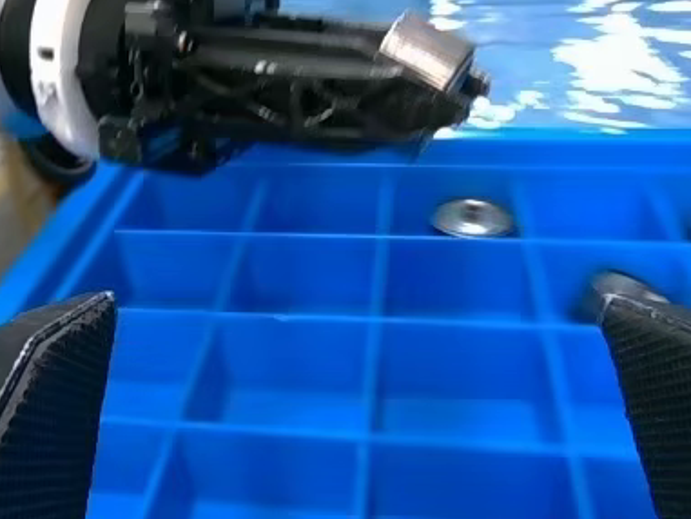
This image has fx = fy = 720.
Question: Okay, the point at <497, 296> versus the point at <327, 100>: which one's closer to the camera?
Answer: The point at <327, 100>

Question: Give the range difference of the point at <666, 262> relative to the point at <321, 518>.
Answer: 6.1 cm

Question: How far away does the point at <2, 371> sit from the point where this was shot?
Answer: 7.0 cm

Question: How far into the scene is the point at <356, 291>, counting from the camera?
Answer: 27.9 cm

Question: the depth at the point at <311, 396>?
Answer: 24.8 cm

